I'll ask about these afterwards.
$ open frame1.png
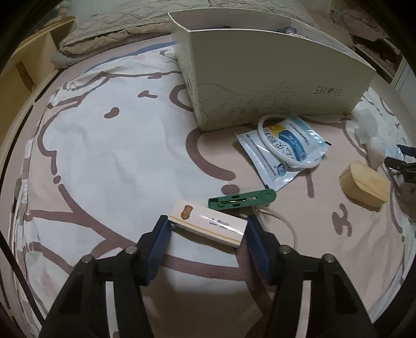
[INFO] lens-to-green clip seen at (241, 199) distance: 118mm
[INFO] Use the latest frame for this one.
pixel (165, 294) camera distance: 99mm
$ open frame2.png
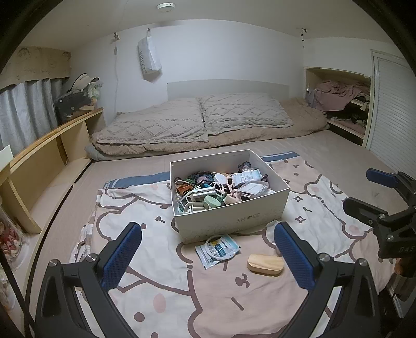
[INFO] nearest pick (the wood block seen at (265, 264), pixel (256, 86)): the wood block seen at (265, 264)
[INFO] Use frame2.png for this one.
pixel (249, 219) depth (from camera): 407mm
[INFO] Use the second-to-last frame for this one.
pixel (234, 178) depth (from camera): 144mm
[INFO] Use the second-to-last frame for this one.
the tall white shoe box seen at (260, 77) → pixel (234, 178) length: 98mm
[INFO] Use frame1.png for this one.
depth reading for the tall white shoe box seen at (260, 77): 121mm
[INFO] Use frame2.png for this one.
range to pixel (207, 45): 962mm
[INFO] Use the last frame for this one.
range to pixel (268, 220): 434mm
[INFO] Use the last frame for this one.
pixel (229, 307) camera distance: 240mm
